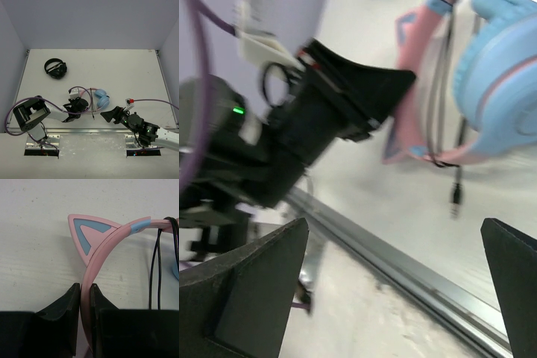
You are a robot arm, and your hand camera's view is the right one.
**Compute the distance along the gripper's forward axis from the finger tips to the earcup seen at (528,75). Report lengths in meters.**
0.060

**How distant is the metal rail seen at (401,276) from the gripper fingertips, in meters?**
0.177

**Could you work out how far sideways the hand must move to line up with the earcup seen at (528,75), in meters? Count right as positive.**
+0.071

